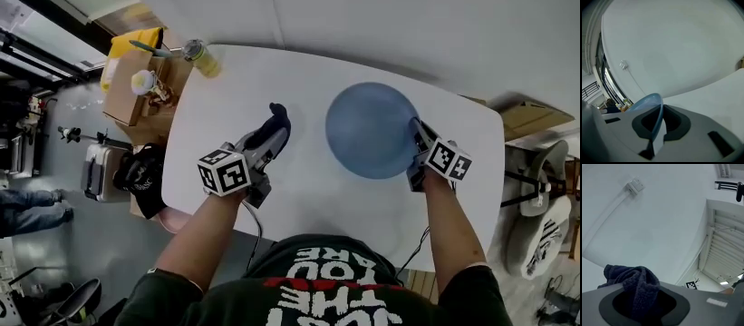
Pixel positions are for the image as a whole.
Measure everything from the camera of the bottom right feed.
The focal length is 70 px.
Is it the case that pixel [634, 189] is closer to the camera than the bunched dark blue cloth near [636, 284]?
no
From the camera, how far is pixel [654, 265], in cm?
75.3cm
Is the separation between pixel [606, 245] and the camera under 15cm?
no
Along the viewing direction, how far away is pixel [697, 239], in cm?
144.9cm
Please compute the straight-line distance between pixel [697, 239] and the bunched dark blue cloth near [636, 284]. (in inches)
61.8in
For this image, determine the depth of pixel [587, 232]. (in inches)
8.7in
